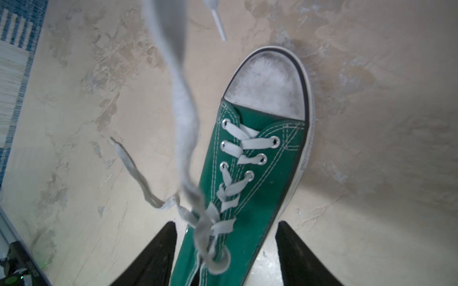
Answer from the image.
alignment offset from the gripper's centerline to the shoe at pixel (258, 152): right 28 millimeters / up 19 millimeters
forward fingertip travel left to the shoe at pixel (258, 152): 54 millimeters
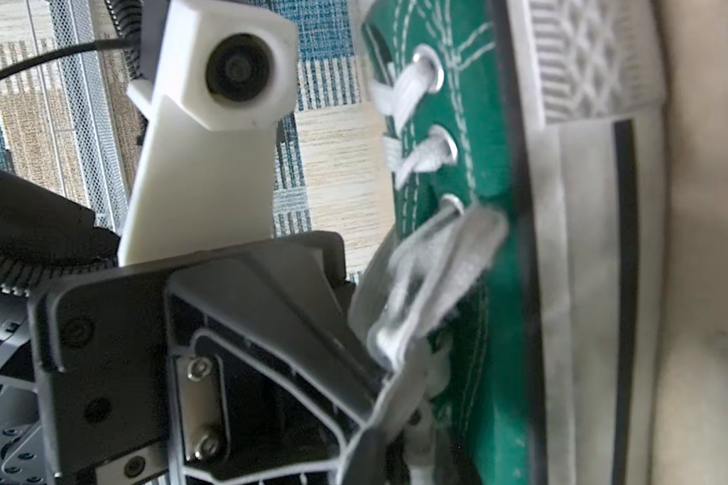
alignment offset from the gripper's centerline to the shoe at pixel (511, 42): right 18 millimeters / up 71 millimeters
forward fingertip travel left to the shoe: 20 millimeters
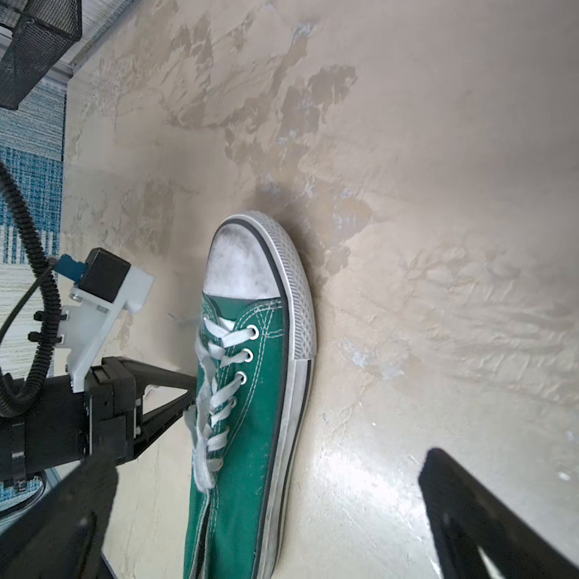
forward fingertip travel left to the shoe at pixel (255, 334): 115 millimeters
